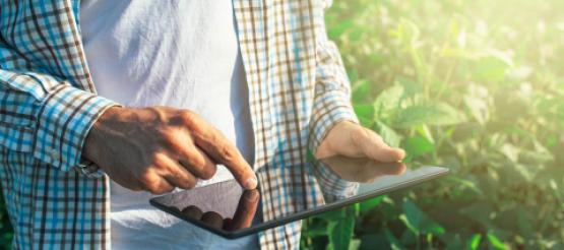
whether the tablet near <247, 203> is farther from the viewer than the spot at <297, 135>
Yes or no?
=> no
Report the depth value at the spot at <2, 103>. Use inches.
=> I'd say 49.8 inches.
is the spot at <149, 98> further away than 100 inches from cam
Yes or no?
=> no
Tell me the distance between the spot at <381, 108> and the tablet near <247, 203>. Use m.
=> That's roughly 0.630 metres.
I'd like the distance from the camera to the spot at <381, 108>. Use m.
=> I'd estimate 1.804 metres.
